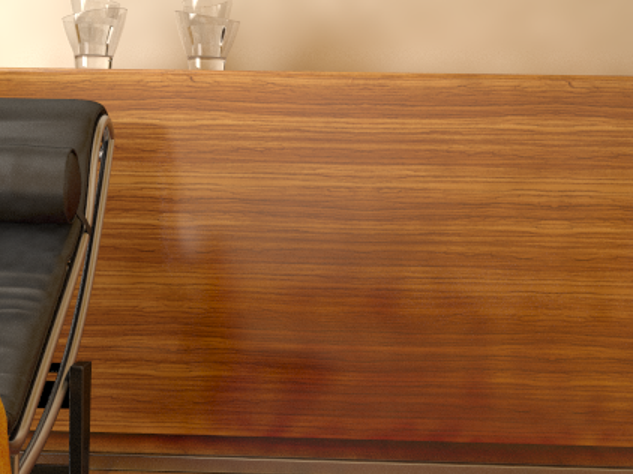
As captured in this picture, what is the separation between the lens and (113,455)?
2.98 meters

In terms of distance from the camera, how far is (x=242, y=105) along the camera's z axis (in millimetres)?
2930

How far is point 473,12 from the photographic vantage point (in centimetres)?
335

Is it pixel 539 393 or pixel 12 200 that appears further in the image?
pixel 539 393

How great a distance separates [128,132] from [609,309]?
3.71 ft

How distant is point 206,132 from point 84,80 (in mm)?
297

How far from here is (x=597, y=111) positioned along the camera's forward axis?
292 centimetres

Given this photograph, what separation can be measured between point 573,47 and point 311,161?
2.76ft

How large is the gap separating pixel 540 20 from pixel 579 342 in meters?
0.88

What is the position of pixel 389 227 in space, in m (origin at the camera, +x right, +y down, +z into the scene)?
(0.16, -0.02, 2.93)

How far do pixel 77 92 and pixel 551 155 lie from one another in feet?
3.48

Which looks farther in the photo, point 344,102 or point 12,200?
point 344,102

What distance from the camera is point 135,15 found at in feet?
11.0

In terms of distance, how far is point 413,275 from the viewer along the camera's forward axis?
116 inches

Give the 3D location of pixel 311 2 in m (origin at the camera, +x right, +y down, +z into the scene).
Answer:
(-0.01, -0.60, 3.36)

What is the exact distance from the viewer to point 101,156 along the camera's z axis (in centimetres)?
257

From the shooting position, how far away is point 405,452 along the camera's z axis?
2979 millimetres

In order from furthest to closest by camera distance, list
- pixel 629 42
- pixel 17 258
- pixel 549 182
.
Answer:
pixel 629 42
pixel 549 182
pixel 17 258

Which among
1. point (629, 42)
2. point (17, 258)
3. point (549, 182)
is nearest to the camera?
point (17, 258)

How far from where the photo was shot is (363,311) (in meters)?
2.94

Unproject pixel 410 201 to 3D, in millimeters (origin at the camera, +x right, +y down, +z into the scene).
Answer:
(206, -79, 2931)

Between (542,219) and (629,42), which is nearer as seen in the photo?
(542,219)

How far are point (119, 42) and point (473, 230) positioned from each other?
1073 mm
